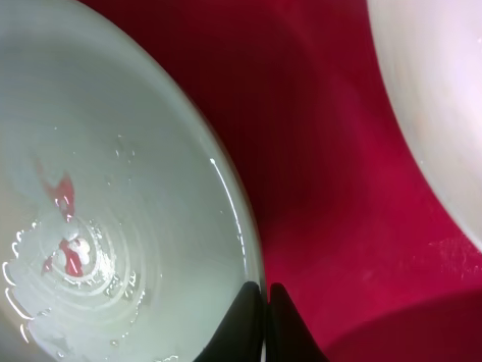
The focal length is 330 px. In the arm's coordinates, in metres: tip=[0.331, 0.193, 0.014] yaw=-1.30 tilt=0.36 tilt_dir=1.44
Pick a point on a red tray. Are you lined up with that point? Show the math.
Red tray: at (346, 200)
Where the gripper would land: (275, 272)
Gap right in the picture ≈ 0.020 m
Gap up in the picture ≈ 0.028 m
Picture right, in the arm's axes = (cos(yaw), sin(yaw)) = (cos(-1.30), sin(-1.30)) = (0.267, -0.964)
Picture up, in the arm's axes = (-sin(yaw), cos(yaw)) = (0.964, 0.267)
Move = gap right × picture right + gap up × picture up = 0.020 × (0.267, -0.964) + 0.028 × (0.964, 0.267) = (0.032, -0.012) m
New position = tip + move = (0.331, 0.193) + (0.032, -0.012) = (0.363, 0.181) m
Distance to move = √(0.032² + (-0.012)²) = 0.034 m
Lined up (within 0.02 m)? 0.034 ≥ 0.02, so no
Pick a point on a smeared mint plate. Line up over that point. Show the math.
Smeared mint plate: at (72, 200)
Where the gripper would land: (275, 272)
Gap right in the picture ≈ -0.081 m
Gap up in the picture ≈ 0.016 m
Picture right, in the arm's axes = (cos(yaw), sin(yaw)) = (cos(-1.30), sin(-1.30)) = (0.267, -0.964)
Picture up, in the arm's axes = (-sin(yaw), cos(yaw)) = (0.964, 0.267)
Move = gap right × picture right + gap up × picture up = -0.081 × (0.267, -0.964) + 0.016 × (0.964, 0.267) = (-0.006, 0.082) m
New position = tip + move = (0.331, 0.193) + (-0.006, 0.082) = (0.325, 0.275) m
Distance to move = √((-0.006)² + 0.082²) = 0.082 m
Lined up before the move (within 0.02 m)? 0.082 ≥ 0.02, so no
